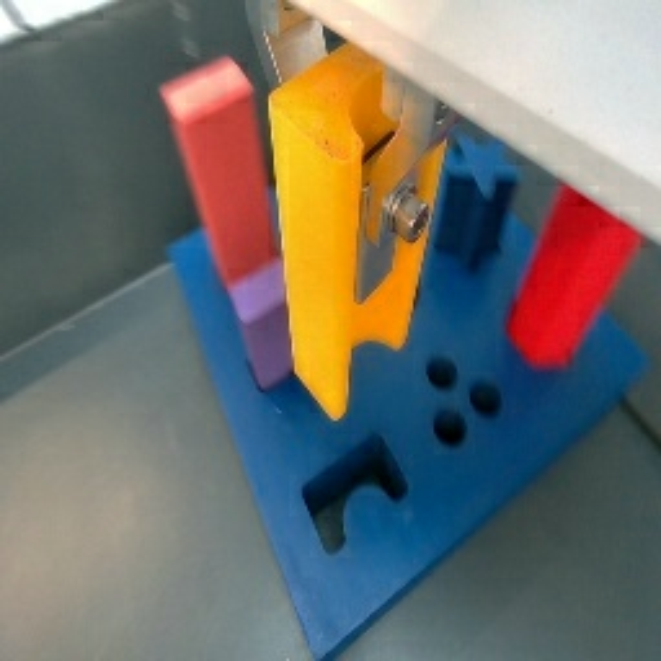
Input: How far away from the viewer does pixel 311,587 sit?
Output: 19.5 cm
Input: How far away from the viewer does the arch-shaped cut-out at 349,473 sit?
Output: 24.2 cm
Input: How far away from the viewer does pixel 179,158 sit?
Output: 33.0 cm
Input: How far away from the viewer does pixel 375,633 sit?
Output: 22.8 cm
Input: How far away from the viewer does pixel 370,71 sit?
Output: 10.6 cm
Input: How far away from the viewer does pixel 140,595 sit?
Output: 24.3 cm
